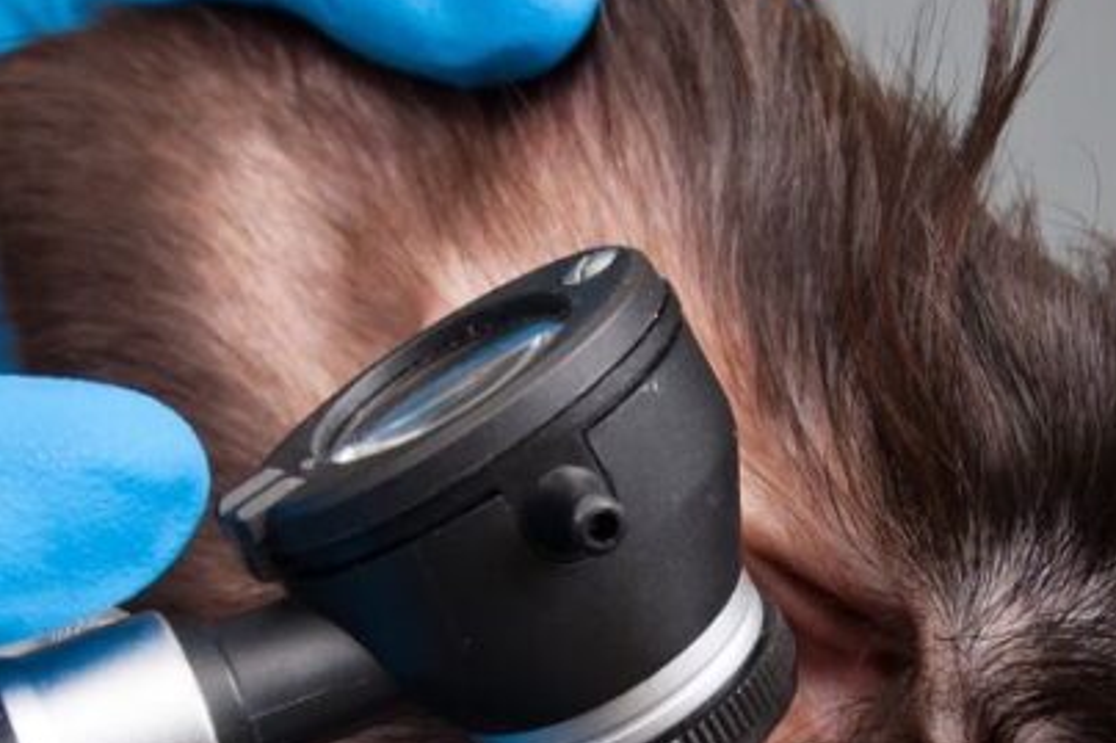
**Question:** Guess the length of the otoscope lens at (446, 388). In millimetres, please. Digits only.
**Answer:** 24

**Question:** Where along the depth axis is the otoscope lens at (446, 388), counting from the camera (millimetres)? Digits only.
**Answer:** 341

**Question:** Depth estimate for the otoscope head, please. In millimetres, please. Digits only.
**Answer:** 328

